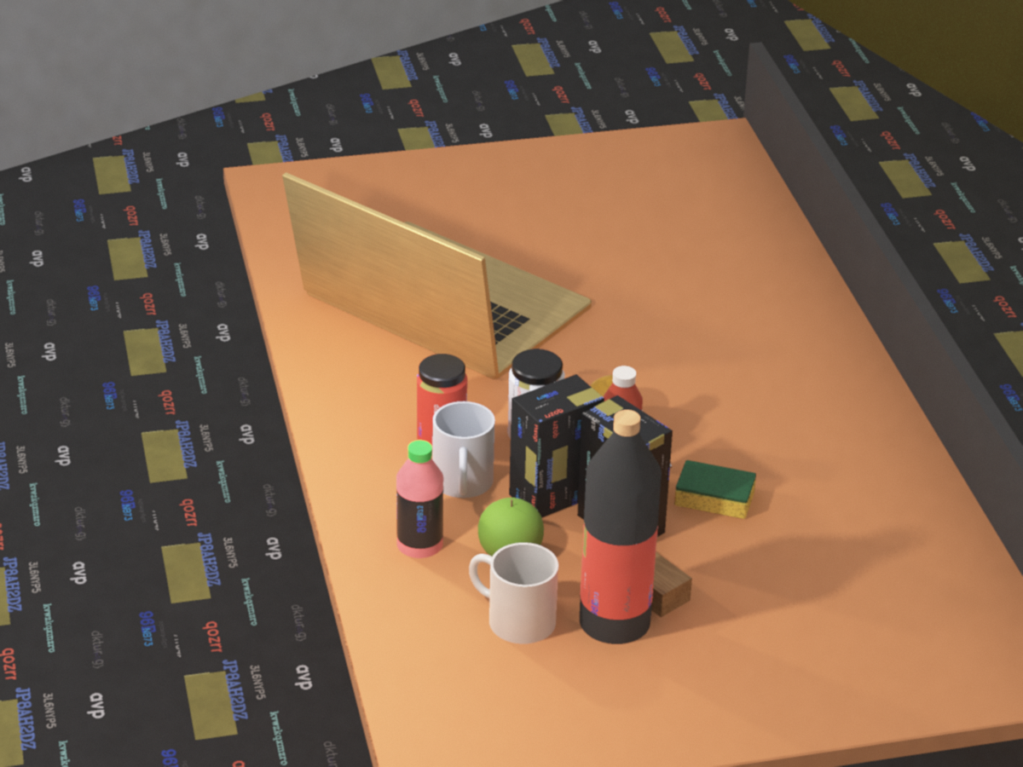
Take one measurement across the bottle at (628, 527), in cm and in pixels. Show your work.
True size ≈ 8.6 cm
Endpoints: (584, 524), (656, 529)
Size in the image = sqrt((656 - 584)^2 + (529 - 524)^2) = 72 px
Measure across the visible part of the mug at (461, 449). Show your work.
True size ≈ 7.8 cm
Endpoints: (433, 449), (494, 449)
Size in the image = 494 - 433 = 61 px
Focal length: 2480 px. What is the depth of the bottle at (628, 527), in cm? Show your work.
Distance from the camera = focal length * true size / size in the image = 2480 * 8.6 / 72 = 296.2 cm
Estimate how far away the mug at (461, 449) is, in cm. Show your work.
Distance from the camera = focal length * true size / size in the image = 2480 * 7.8 / 61 = 317.1 cm
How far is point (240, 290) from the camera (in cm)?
516.5
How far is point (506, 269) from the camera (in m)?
3.65
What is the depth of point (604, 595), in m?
2.97
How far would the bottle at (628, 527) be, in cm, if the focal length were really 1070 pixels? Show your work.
Distance from the camera = focal length * true size / size in the image = 1070 * 8.6 / 72 = 127.8 cm
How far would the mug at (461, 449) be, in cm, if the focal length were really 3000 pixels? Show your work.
Distance from the camera = focal length * true size / size in the image = 3000 * 7.8 / 61 = 383.6 cm
